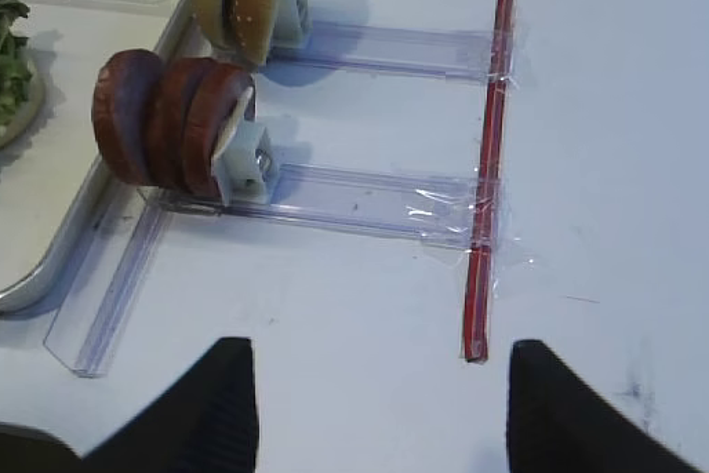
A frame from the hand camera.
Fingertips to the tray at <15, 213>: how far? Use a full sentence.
The gap between the jaw tips and the tray at <15, 213> is about 29.5 cm.
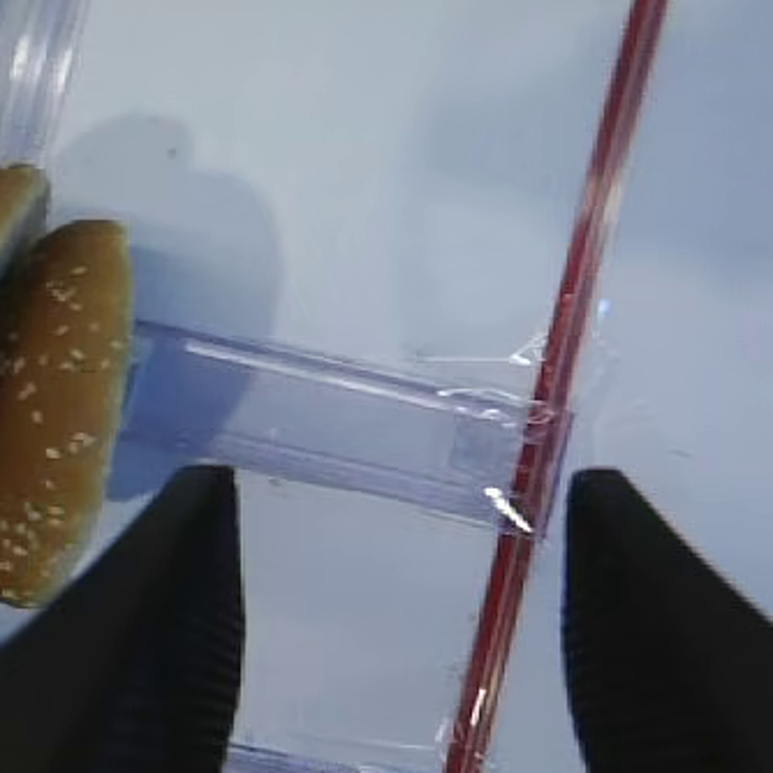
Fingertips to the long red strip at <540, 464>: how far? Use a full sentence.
The gap between the jaw tips and the long red strip at <540, 464> is about 21.8 cm.
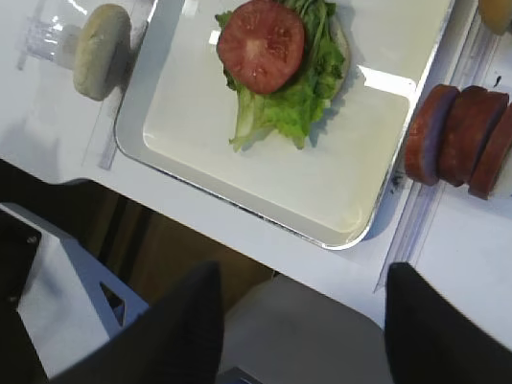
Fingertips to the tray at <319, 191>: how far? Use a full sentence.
The gap between the jaw tips and the tray at <319, 191> is about 24.1 cm.
